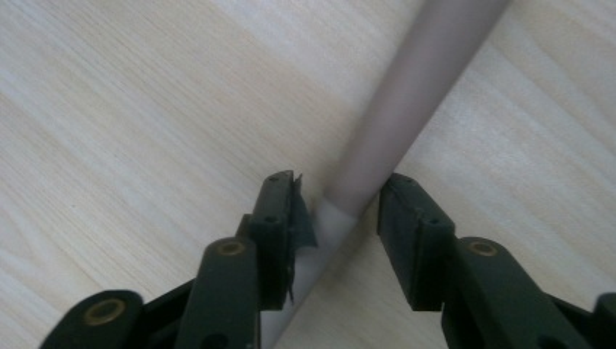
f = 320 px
Operator: Please report the distance between the lens and the spot at (x=596, y=63). Use inches. Tell me briefly.
Robot: Roughly 4.4 inches from the viewpoint.
Operator: How far is the spot at (x=336, y=29) from me, looking through this camera? Use inches. Tell me briefly.
Robot: Around 4.8 inches.
Operator: Of the spot at (x=263, y=57) and the spot at (x=406, y=125), which sits deeper in the scene? Tell me briefly.
Robot: The spot at (x=263, y=57), I'd say.
Operator: What's the depth of the spot at (x=558, y=47) in this frame? Use inches. Tell me briefly.
Robot: Close to 4.4 inches.
Operator: What depth would a depth sensor at the camera report for the spot at (x=356, y=265)? Use inches. Tell me briefly.
Robot: That's 4.9 inches.
Operator: Where along the depth axis is the spot at (x=363, y=26), counting from the camera? Use inches. Tell me briefly.
Robot: The camera is 4.7 inches from the spot at (x=363, y=26).
